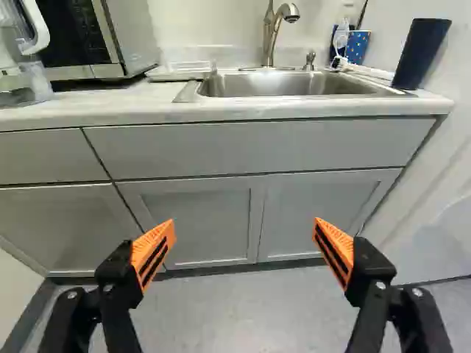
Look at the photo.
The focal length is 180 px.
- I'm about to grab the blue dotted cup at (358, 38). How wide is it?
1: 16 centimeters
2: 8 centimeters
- 2
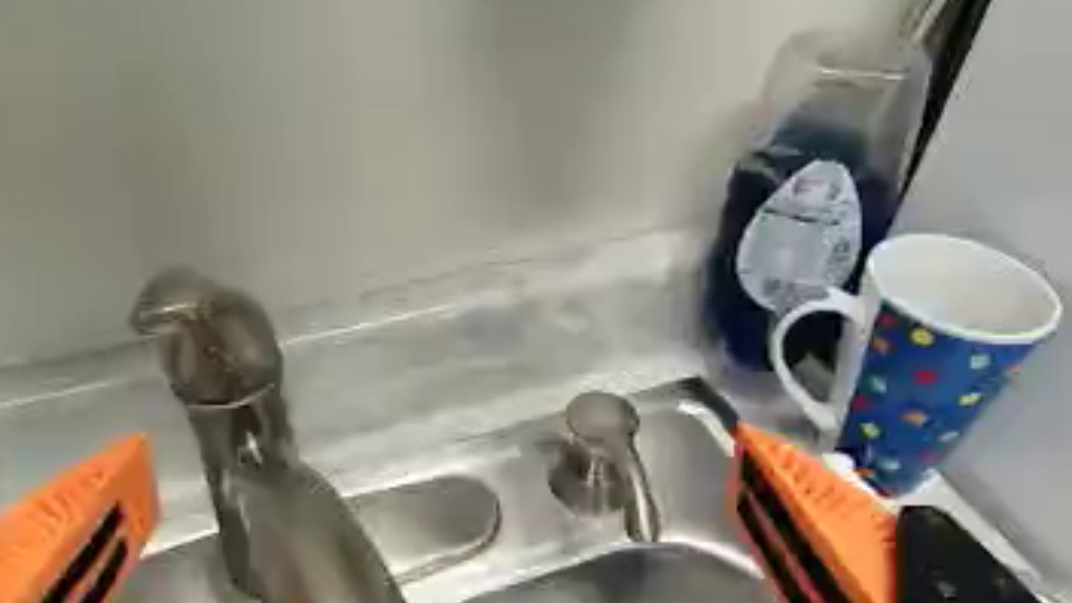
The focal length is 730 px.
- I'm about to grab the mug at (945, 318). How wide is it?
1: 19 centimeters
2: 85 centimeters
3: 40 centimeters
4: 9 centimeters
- 4
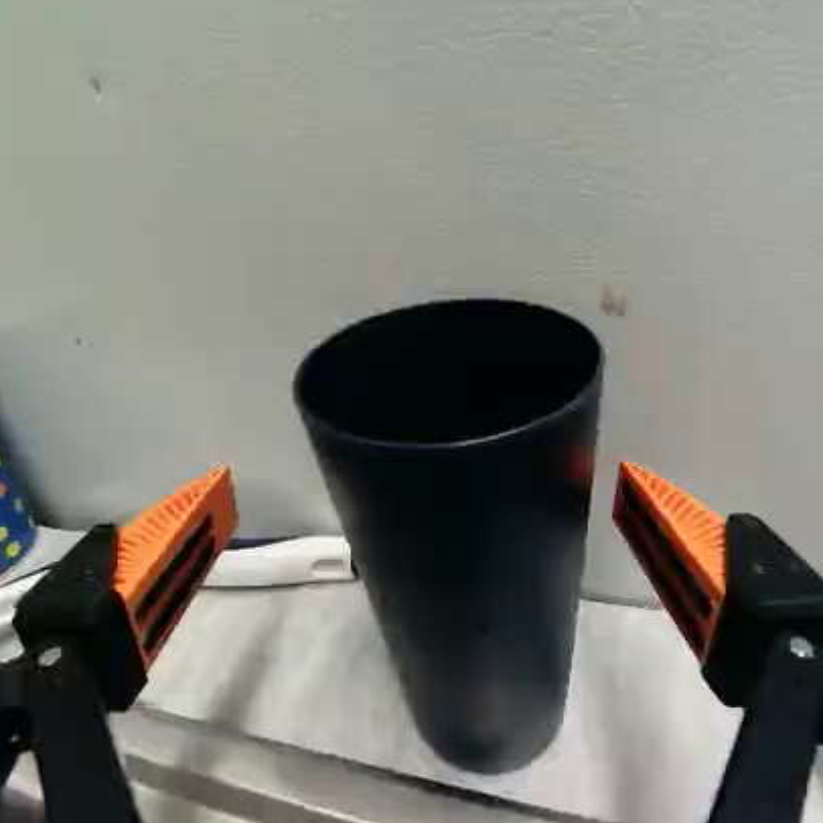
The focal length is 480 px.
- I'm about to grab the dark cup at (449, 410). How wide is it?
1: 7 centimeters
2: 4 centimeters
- 1
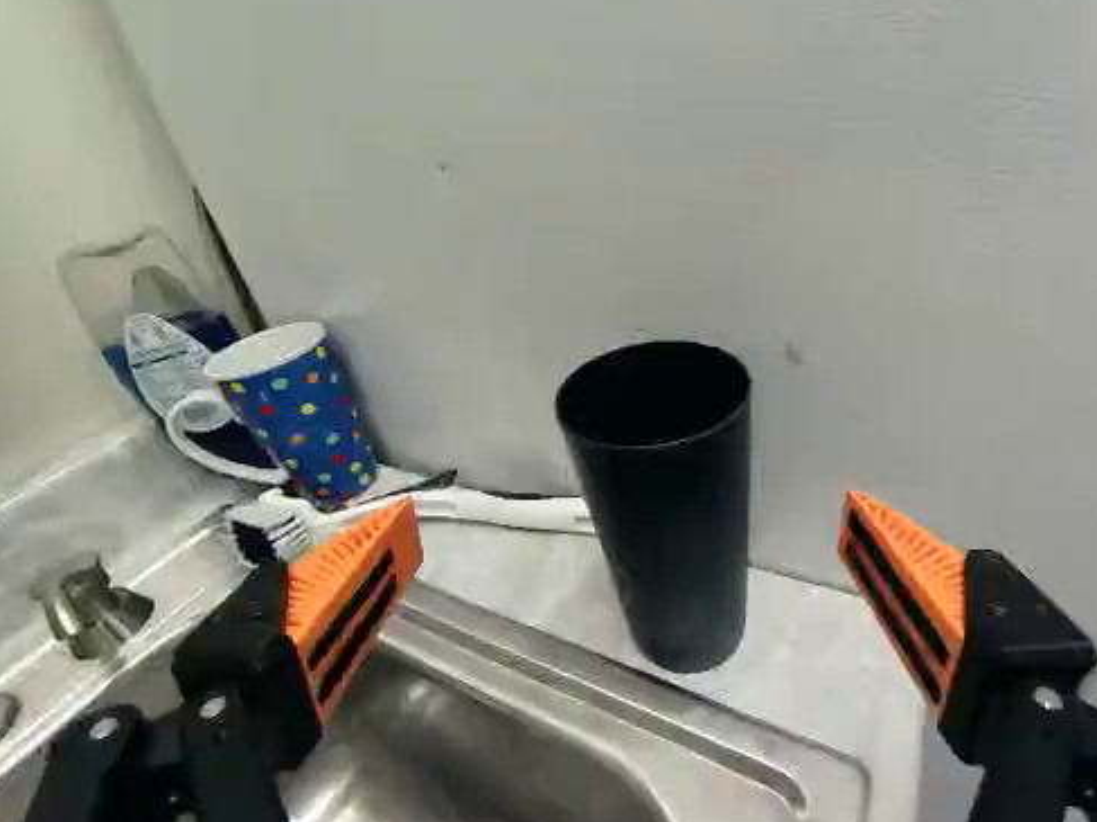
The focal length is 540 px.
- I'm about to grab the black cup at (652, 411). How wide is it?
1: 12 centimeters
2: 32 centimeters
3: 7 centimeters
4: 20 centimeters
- 3
